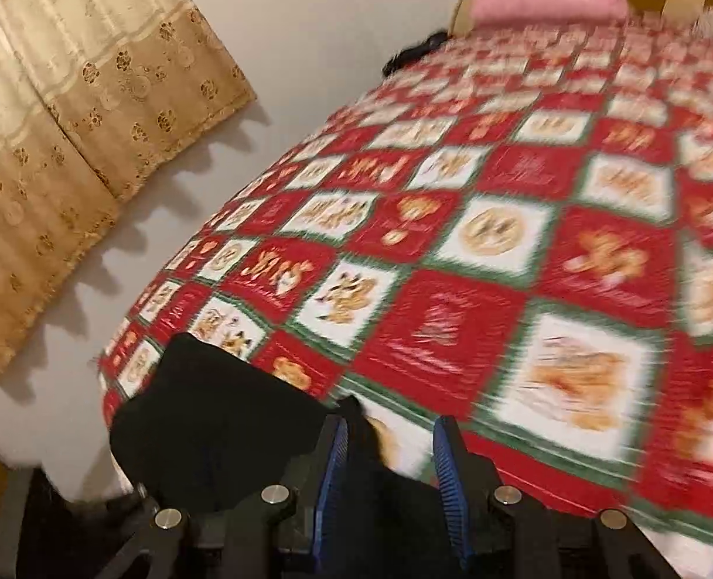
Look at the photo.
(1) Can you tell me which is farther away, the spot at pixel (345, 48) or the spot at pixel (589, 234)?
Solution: the spot at pixel (345, 48)
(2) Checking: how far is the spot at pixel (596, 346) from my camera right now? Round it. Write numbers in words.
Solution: sixteen centimetres
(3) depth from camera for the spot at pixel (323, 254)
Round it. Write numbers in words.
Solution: thirty-six centimetres
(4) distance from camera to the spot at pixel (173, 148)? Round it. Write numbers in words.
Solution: one hundred eighteen centimetres
